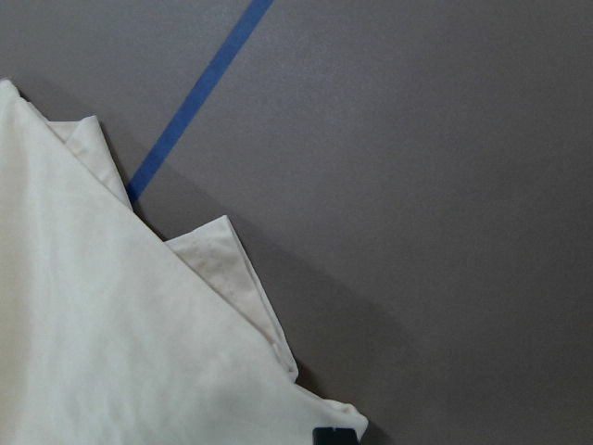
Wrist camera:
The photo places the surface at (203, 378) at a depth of 17.3 cm.
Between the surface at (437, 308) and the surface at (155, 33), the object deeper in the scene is the surface at (155, 33).
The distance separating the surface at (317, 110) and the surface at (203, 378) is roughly 12.7 cm.
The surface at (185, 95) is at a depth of 22.1 cm.
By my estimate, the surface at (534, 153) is 16.9 cm from the camera.
